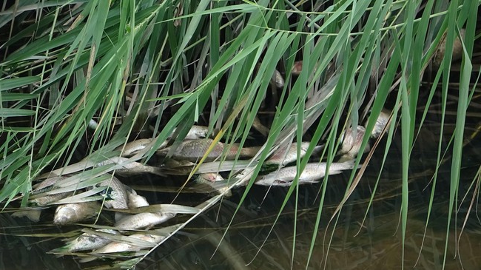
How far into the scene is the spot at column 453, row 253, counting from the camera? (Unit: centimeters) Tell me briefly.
184 centimeters.
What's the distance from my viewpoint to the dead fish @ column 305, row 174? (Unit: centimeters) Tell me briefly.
218 centimeters, roughly.
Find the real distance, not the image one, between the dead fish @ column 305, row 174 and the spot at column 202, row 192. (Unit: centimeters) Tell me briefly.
Around 25 centimeters.
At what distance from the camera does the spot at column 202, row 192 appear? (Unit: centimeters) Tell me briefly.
Close to 212 centimeters.
